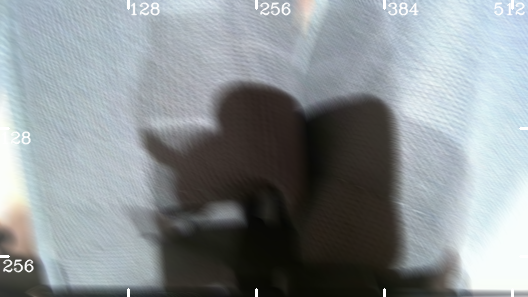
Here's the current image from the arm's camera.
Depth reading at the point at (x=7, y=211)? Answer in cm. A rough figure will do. about 55 centimeters
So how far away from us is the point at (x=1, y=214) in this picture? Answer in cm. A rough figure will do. about 55 centimeters
